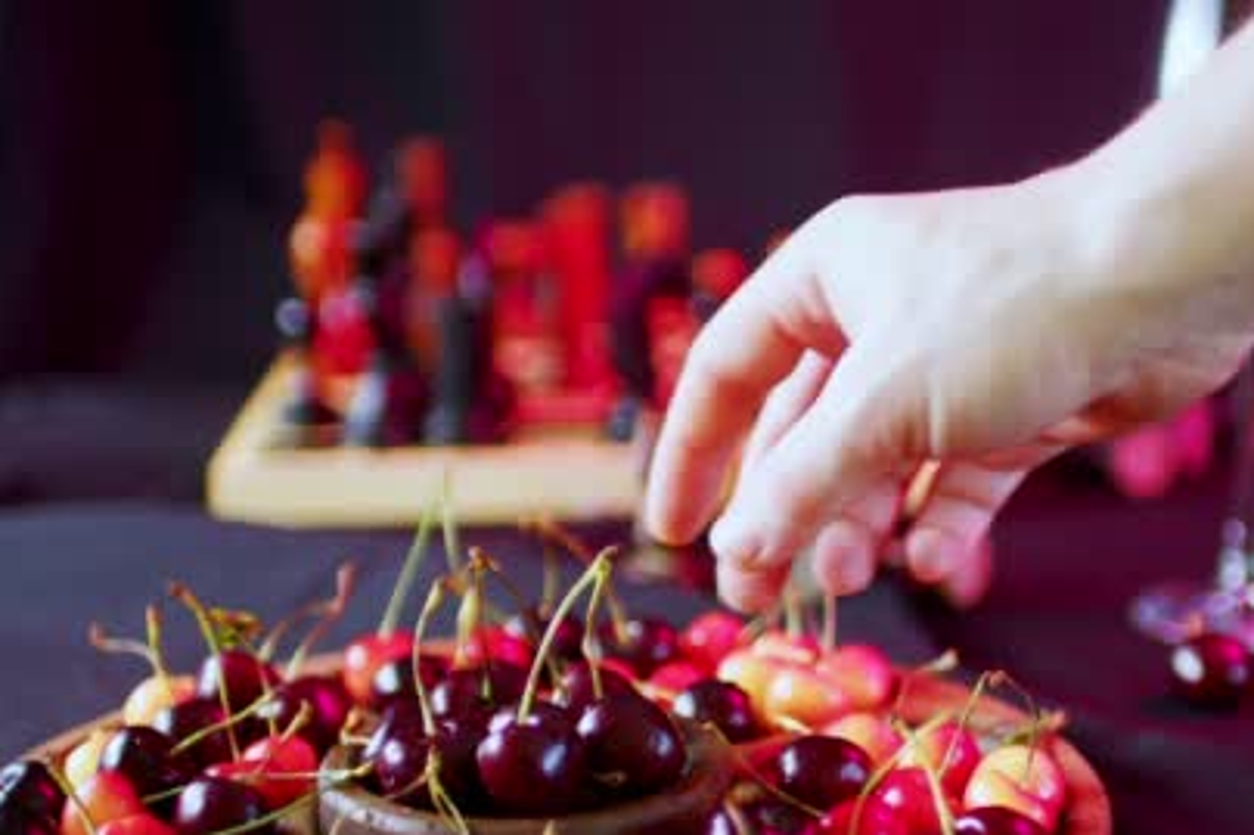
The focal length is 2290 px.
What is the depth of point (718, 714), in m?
0.715
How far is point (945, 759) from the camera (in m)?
0.702
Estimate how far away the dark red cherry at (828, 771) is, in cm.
64.9
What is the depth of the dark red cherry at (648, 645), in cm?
80.1
